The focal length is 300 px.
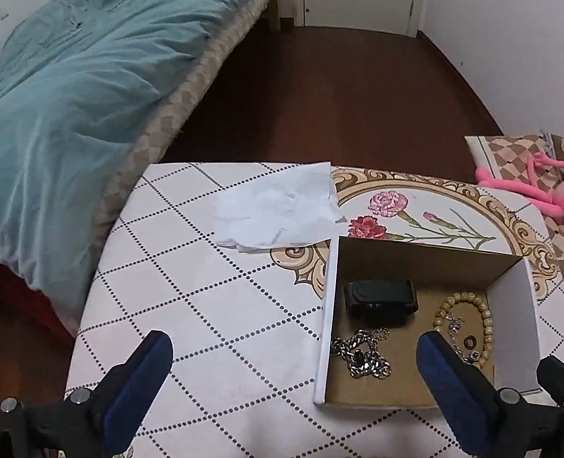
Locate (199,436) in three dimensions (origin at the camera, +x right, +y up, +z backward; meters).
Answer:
(-0.071, -0.171, -0.196)

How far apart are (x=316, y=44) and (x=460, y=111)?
3.230 feet

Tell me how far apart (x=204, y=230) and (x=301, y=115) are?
97.4cm

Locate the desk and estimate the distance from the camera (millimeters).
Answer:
(204, 305), 264 millimeters

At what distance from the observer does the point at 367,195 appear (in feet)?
1.076

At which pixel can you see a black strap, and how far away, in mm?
(380,298), 205 mm

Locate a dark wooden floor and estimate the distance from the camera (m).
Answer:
(329,87), 1.283 m

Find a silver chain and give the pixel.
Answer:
(363,356)

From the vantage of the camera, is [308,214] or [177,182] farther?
[177,182]

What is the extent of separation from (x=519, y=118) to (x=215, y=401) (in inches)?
52.78

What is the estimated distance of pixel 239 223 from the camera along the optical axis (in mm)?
306

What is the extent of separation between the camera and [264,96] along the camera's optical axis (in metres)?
1.251

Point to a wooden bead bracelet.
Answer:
(487, 322)

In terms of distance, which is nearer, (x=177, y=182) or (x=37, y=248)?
(x=37, y=248)

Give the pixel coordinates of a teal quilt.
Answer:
(49, 111)

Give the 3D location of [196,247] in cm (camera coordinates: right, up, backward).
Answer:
(-8.9, -1.9, -29.9)

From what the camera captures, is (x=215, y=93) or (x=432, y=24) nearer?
(x=215, y=93)

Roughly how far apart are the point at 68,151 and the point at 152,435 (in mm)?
297

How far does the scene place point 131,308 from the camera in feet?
0.862

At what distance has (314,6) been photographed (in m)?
1.715

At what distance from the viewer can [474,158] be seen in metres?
0.735

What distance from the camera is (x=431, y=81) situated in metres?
1.360

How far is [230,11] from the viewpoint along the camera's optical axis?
675mm
